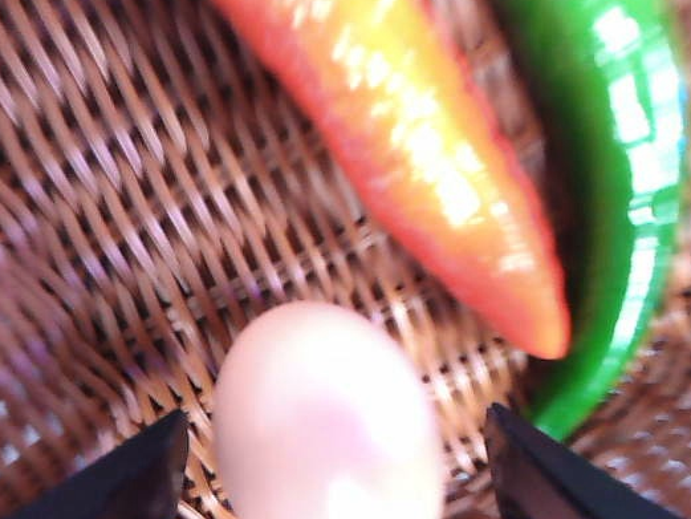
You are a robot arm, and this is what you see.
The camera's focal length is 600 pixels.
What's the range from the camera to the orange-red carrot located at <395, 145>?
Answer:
4.4 inches
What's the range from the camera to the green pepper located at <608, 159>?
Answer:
4.8 inches
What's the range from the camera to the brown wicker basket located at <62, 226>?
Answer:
5.2 inches
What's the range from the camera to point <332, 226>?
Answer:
5.6 inches
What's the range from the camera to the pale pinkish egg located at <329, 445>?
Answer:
4.4 inches
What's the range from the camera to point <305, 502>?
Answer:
4.3 inches
